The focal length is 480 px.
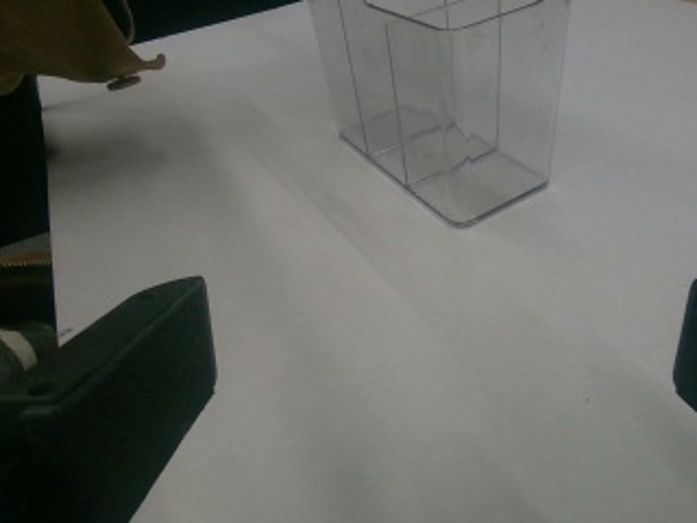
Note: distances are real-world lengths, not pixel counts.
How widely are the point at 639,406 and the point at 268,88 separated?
0.34 m

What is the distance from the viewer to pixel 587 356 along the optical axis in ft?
0.50

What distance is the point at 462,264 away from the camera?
19.6 centimetres

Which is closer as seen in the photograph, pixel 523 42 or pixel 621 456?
pixel 621 456

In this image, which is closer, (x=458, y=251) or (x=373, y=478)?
(x=373, y=478)

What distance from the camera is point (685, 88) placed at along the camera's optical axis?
277 millimetres

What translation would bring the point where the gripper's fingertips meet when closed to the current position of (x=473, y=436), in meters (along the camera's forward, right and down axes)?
(0.029, 0.019, 0.047)

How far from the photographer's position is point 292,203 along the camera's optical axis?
0.25 meters

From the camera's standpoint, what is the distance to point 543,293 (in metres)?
0.18

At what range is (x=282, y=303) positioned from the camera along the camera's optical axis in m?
0.20

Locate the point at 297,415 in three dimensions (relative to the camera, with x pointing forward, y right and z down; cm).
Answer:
(15.7, -1.6, 5.0)

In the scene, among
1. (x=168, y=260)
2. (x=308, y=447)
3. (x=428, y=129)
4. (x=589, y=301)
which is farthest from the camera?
(x=168, y=260)

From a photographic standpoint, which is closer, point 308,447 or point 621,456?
point 621,456

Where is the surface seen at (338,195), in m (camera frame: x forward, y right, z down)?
(0.250, -0.005, -0.035)

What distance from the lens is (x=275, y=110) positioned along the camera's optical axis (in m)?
0.34

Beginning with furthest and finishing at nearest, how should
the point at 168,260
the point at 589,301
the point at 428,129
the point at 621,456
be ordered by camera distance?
the point at 168,260
the point at 428,129
the point at 589,301
the point at 621,456

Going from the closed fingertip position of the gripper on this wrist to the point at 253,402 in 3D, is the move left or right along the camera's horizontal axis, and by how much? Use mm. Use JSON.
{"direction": "left", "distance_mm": 51}

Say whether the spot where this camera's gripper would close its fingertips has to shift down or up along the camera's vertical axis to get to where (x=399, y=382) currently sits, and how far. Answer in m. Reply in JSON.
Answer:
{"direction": "down", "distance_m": 0.034}

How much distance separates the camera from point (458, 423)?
14.4 cm

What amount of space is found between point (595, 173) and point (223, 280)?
0.19 meters

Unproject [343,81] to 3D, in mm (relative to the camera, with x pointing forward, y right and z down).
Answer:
(250, -2, -94)

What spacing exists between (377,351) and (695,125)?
0.22 m

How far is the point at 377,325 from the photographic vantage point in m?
0.18

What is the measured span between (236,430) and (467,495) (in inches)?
2.98

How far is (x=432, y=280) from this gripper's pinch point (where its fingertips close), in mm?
83

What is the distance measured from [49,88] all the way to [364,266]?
0.41m

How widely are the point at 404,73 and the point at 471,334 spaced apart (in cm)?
10.6
